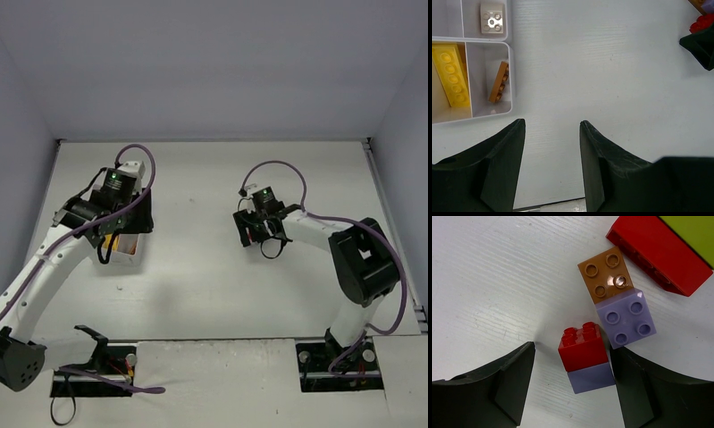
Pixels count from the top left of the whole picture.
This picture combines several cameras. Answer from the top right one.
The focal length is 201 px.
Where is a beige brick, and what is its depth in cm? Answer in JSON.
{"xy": [492, 19], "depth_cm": 29.1}
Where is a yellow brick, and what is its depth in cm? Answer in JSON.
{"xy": [449, 74], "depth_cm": 26.7}
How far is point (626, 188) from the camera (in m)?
0.05
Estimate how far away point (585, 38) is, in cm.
33.6
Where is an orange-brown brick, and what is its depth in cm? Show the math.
Location: (499, 81)
Opposite edges: (493, 103), (506, 62)
Size in pixels = √((506 - 493)² + (103 - 62)²) = 43 px
Actual size ≈ 6.4 cm
Distance = focal length · actual size / size in pixels = 201 · 6.4 / 43 = 29.9 cm
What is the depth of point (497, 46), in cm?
31.0
